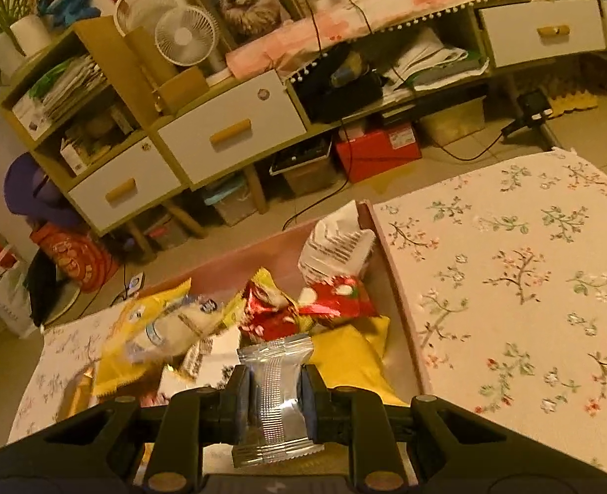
Compute the depth of point [568, 156] in camera coordinates. [inches] Reply in plain English. Answer: It's about 12.1in away.
Any idea how far point [448, 446] is from point [179, 239]? [inches] Reply in plain English. Answer: About 49.0in apart.
Camera distance of point [448, 446]? [inches] Reply in plain English. Answer: 2.4in or so.
Depth comparison between point [497, 359] and point [293, 184]: which is farther? Reply in plain English. Answer: I'd go with point [293, 184].
How far is point [179, 239] from me, looking through this camera? [inches] Reply in plain English. Answer: About 47.9in from the camera.
